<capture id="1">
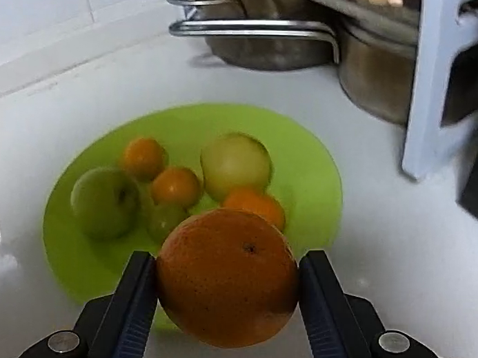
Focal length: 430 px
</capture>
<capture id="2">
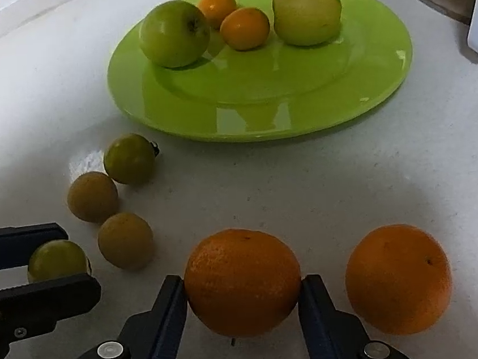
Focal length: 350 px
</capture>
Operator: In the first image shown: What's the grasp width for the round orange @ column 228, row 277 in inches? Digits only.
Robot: 1.5
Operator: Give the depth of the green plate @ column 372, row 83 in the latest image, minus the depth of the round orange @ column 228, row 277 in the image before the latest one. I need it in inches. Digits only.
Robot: 3.2
